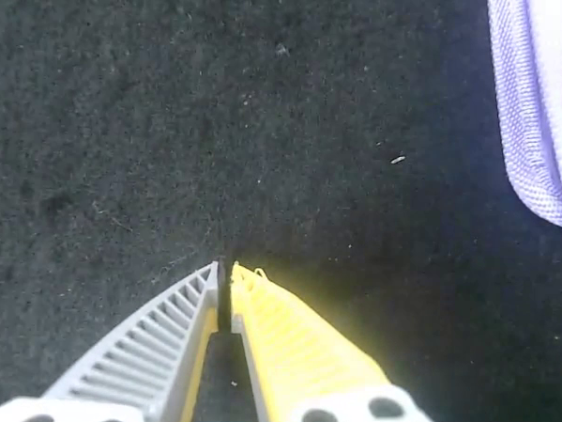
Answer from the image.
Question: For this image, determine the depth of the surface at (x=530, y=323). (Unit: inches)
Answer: 5.5 in

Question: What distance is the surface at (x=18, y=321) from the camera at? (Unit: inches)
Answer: 5.5 in

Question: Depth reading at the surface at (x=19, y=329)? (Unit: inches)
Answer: 5.5 in

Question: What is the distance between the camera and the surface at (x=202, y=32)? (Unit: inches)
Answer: 5.7 in

